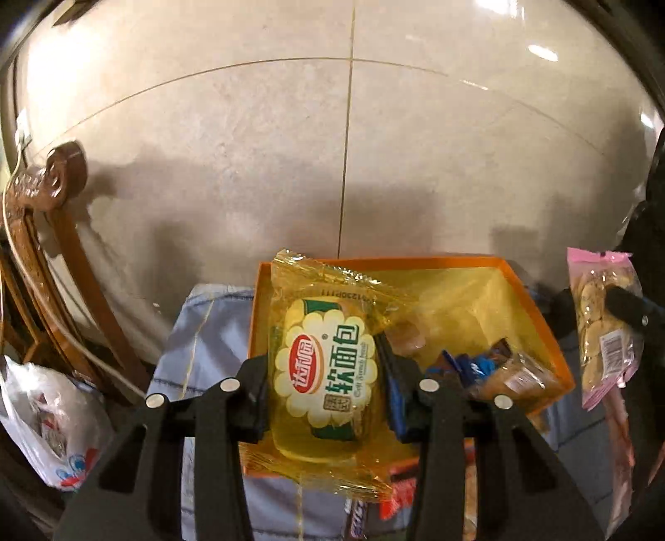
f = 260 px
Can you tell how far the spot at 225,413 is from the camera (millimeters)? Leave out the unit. 64
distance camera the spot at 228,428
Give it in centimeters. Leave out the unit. 6.1
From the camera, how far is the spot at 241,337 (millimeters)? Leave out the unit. 310
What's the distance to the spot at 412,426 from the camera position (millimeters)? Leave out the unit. 64
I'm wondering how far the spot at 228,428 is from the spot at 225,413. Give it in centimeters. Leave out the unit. 0.5
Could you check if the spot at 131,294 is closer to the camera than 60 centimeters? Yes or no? Yes
